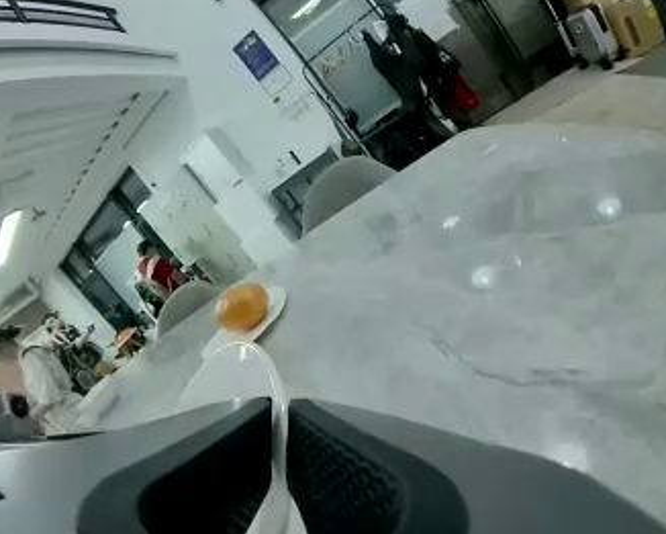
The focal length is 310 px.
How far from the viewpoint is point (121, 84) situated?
78.75 inches

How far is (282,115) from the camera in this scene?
2.897 meters

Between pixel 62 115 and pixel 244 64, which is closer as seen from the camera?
pixel 62 115

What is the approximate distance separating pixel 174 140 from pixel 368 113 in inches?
87.48

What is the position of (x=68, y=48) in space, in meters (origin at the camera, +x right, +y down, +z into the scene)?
(-1.897, -1.624, 1.439)

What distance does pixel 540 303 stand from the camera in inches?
7.31

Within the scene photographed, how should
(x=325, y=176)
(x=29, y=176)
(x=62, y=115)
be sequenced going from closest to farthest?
(x=325, y=176)
(x=62, y=115)
(x=29, y=176)

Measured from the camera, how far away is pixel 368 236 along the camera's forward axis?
455mm

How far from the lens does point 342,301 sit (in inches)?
13.76

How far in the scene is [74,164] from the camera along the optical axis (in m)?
2.873

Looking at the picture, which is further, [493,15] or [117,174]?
[117,174]

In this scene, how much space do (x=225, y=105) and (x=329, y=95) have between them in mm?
1114

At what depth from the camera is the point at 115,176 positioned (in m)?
3.430

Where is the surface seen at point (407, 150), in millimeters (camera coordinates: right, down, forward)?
(446, -669, 1725)

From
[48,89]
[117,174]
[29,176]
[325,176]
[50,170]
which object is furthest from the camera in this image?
[117,174]

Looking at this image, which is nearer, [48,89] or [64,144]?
[48,89]

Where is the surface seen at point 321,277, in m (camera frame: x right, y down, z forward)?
(-0.016, 0.015, 0.439)

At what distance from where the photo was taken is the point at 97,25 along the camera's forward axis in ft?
6.798

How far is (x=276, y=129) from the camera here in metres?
2.975

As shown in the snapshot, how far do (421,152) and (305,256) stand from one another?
1.521 metres

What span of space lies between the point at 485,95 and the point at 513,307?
3.522 meters

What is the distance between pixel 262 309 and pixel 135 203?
4.531 meters

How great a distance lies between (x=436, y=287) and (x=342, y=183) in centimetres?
72.7
